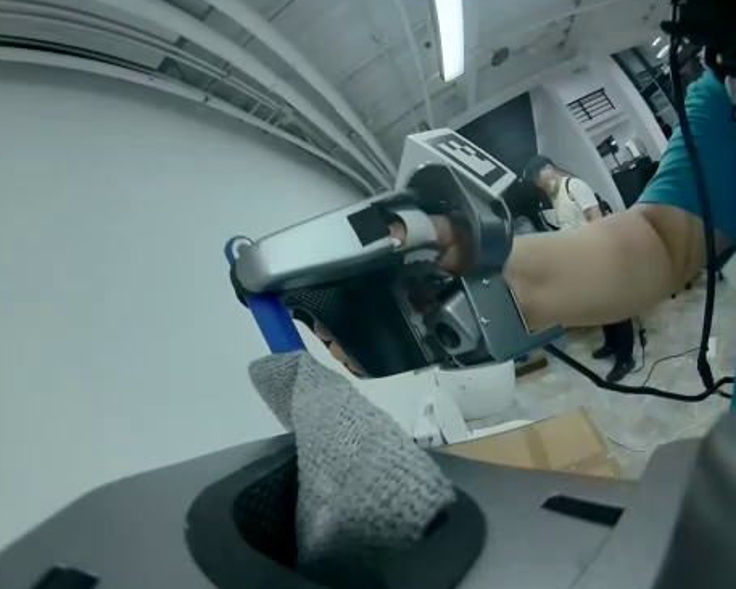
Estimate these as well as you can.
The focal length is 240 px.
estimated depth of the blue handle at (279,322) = 113 mm
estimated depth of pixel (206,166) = 784 mm
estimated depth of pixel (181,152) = 688 mm
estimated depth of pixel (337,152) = 2060 mm
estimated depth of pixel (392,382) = 1292 mm
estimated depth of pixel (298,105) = 1184 mm
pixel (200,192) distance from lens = 705 mm
